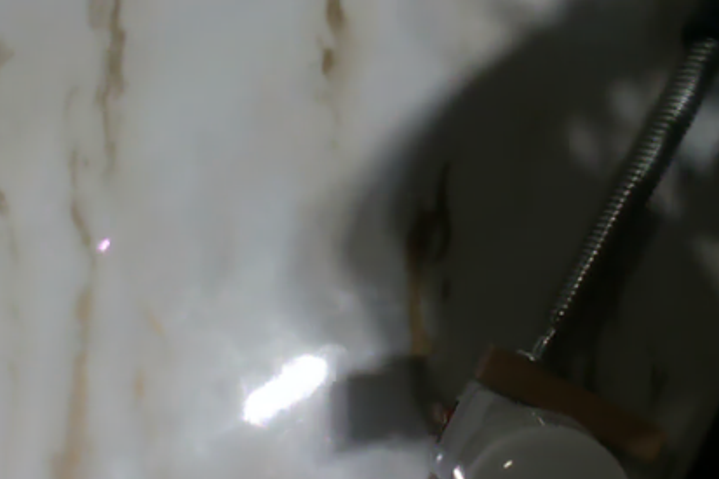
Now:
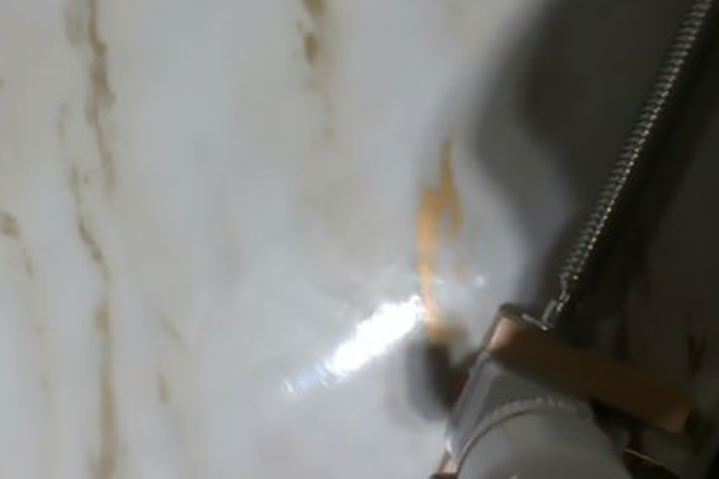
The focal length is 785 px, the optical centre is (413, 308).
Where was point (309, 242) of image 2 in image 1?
[304, 251]
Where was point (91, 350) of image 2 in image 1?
[67, 336]
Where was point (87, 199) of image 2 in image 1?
[85, 183]
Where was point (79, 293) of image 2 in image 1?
[62, 276]
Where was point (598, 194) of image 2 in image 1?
[582, 235]
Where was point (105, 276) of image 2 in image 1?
[92, 262]
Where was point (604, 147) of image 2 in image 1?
[592, 192]
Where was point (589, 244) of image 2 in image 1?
[572, 280]
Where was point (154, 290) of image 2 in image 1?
[142, 281]
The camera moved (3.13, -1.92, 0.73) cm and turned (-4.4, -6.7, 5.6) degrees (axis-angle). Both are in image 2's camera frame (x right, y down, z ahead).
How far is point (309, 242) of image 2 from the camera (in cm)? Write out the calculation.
Same point in image 1: (304, 251)
Lens distortion: small
Without the rotation = (304, 251) rotated by (4.4, 6.7, -5.6) degrees = (388, 197)
Disparity in x = 388 - 309 = 79 px
Pixels from centre = 388 - 413 = -25 px
Depth = (focal length * move right - pixels from centre * move ahead) / disparity = (785 * 3.13 - (-25) * 0.73) / 79 = (2457.05 - (-18.25)) / 79 = 2475.3 / 79 = 31.3 cm
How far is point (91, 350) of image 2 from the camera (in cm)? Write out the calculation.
Same point in image 1: (67, 336)
Lens distortion: small
Without the rotation = (67, 336) rotated by (4.4, 6.7, -5.6) degrees = (173, 304)
Disparity in x = 173 - 91 = 82 px
Pixels from centre = 173 - 413 = -240 px
Depth = (focal length * move right - pixels from centre * move ahead) / disparity = (785 * 3.13 - (-240) * 0.73) / 82 = (2457.05 - (-175.2)) / 82 = 2632.25 / 82 = 32.1 cm
